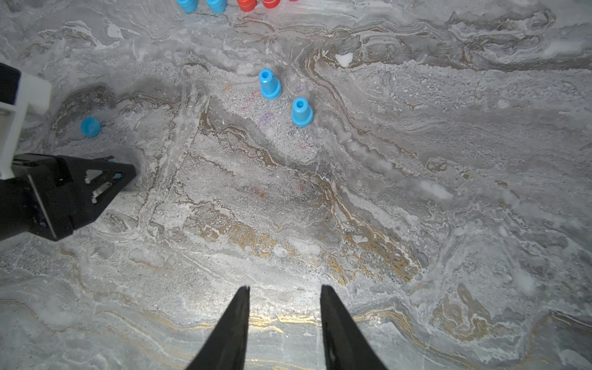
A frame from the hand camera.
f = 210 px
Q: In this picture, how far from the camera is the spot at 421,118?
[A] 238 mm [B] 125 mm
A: A
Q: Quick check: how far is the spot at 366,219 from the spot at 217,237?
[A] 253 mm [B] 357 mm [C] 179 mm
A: C
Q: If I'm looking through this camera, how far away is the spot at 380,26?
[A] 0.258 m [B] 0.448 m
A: A
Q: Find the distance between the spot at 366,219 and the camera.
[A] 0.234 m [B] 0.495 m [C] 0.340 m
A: A
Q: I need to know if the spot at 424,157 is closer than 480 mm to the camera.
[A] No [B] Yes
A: B
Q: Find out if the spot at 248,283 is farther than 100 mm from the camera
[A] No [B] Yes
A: B
